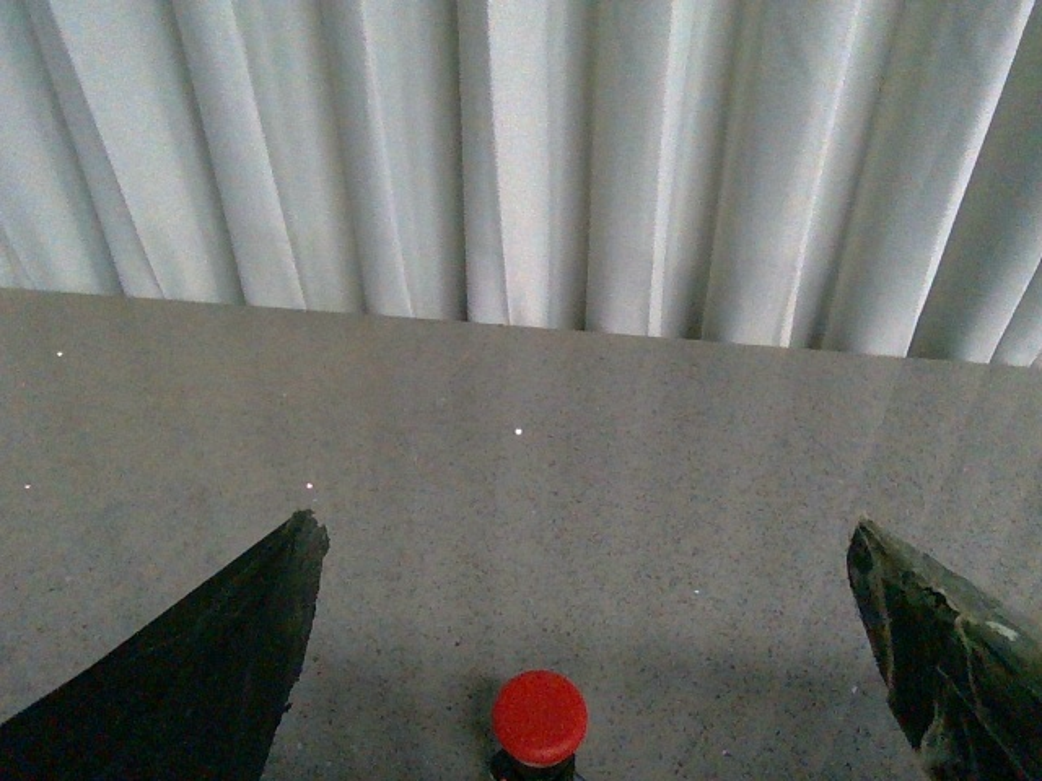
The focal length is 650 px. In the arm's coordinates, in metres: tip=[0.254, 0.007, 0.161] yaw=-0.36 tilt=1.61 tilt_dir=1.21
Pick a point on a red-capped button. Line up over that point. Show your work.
Red-capped button: pixel (541, 716)
Going straight down, the gripper lands: below the image
Offset right in the image ≈ 0.003 m
Offset up in the image ≈ 0.086 m
Image right, in the arm's axes = (cos(yaw), sin(yaw)) = (cos(-0.36), sin(-0.36)) = (0.936, -0.352)
Image up, in the arm's axes = (-sin(yaw), cos(yaw)) = (0.352, 0.936)
Move = offset right × image right + offset up × image up = 0.003 × (0.936, -0.352) + 0.086 × (0.352, 0.936) = (0.033, 0.079) m
Target = tip + move = (0.254, 0.007) + (0.033, 0.079) = (0.287, 0.086) m
Length of the move = √(0.033² + 0.079²) = 0.086 m
Lined up already (within 0.02 m)? 0.086 ≥ 0.02, so no
